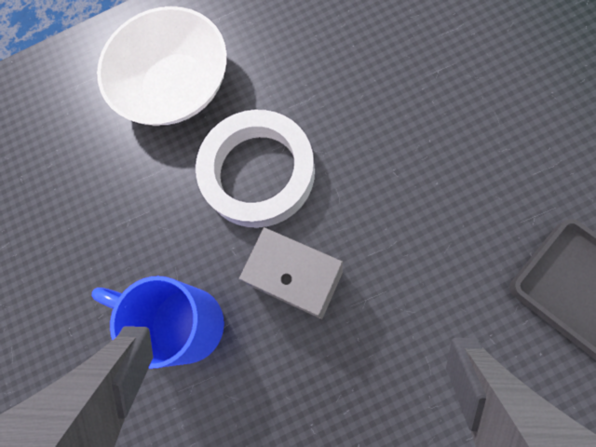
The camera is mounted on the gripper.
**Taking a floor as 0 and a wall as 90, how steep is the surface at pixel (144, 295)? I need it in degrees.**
around 90°

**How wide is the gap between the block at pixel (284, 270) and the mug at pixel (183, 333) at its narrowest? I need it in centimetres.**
around 3 cm

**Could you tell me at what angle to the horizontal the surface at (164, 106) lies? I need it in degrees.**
around 2°

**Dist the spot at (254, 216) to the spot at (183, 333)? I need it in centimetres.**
around 12 cm

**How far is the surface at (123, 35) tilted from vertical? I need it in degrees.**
around 21°

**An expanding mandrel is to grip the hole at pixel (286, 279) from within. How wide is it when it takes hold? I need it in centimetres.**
around 1 cm

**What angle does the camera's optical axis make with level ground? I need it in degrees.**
around 74°

